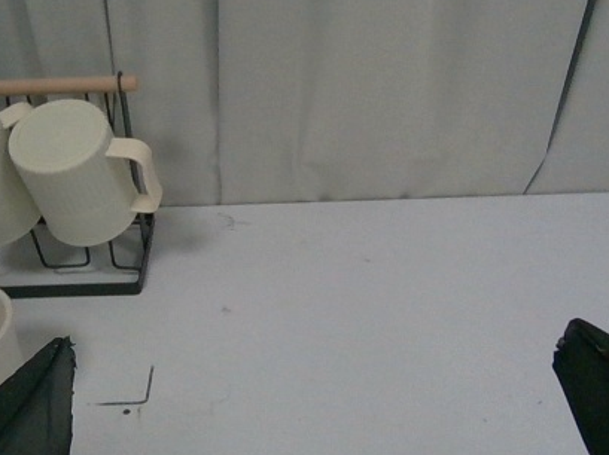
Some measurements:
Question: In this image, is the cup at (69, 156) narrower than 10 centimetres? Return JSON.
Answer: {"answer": true}

